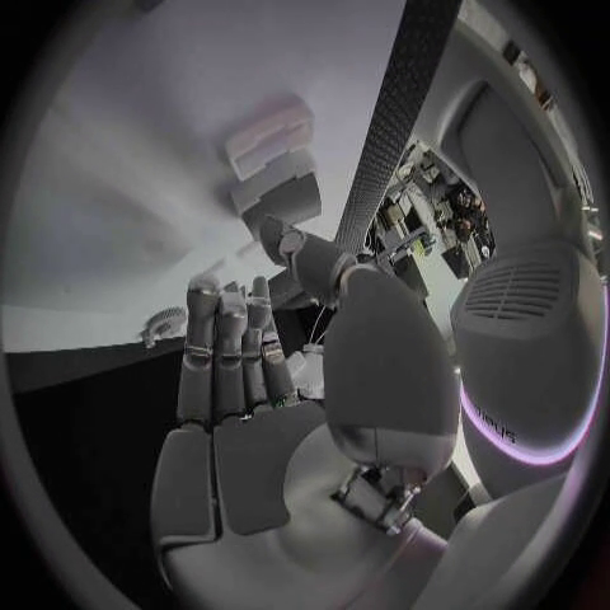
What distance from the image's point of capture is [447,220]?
1934mm

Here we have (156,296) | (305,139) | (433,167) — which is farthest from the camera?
(433,167)

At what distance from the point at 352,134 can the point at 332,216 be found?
13.4cm

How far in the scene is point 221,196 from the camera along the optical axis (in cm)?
11.1

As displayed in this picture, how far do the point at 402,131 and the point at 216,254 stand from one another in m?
0.241

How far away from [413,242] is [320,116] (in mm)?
1439

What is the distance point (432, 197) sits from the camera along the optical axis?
1.749 meters

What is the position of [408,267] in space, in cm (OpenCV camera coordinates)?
(84.1, -22.7, 116.9)

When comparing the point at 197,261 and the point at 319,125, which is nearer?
the point at 319,125

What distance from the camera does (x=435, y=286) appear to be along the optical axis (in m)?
2.888

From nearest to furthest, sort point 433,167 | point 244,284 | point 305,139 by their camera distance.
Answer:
point 305,139, point 244,284, point 433,167

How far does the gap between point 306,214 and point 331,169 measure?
2.34 inches

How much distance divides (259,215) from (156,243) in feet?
0.279

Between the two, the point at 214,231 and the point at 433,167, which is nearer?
the point at 214,231

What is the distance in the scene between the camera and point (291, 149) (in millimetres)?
100

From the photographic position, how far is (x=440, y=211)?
6.256 feet

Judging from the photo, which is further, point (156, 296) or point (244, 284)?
point (244, 284)

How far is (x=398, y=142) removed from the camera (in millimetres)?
155

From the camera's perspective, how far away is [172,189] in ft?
0.262

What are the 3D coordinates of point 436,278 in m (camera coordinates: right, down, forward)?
(2.789, -0.409, 2.850)

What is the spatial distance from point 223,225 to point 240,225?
1.9 centimetres

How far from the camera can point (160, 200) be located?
3.11 inches

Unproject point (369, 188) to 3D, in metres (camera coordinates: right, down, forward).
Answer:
(0.109, -0.146, 0.236)
